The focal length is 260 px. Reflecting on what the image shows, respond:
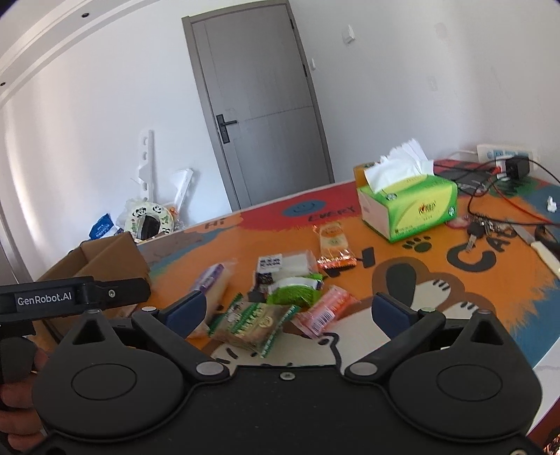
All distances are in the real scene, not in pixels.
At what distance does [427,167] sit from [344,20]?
1150mm

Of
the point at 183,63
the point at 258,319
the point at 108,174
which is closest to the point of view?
the point at 258,319

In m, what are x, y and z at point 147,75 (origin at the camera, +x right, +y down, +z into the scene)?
(-1.064, -1.184, 1.518)

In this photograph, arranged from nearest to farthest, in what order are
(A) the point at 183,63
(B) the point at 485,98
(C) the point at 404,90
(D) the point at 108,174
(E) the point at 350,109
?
1. (B) the point at 485,98
2. (C) the point at 404,90
3. (E) the point at 350,109
4. (A) the point at 183,63
5. (D) the point at 108,174

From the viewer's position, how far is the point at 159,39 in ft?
4.686

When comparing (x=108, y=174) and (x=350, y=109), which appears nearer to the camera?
(x=350, y=109)

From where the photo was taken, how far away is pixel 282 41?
163.2cm

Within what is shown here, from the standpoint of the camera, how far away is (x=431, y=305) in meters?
0.213

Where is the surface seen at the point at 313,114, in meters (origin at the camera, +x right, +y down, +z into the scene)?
(0.196, -0.899, 1.887)

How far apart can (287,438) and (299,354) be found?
7.27 inches

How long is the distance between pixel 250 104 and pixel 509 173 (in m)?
1.769

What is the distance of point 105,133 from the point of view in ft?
5.213

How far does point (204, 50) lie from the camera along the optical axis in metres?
1.550

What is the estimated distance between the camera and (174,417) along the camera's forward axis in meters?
0.039

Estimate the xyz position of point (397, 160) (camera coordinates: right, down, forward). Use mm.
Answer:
(160, -104, 352)

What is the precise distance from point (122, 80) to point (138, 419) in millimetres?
2259

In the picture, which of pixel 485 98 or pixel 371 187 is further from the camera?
pixel 485 98

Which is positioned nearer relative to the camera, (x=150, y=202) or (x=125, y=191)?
(x=150, y=202)

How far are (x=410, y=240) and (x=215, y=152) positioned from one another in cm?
177.3

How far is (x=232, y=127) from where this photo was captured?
1808mm

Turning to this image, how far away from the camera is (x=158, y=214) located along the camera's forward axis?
5.262 ft

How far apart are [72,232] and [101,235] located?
1.454 feet

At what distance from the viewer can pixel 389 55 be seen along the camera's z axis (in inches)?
31.85
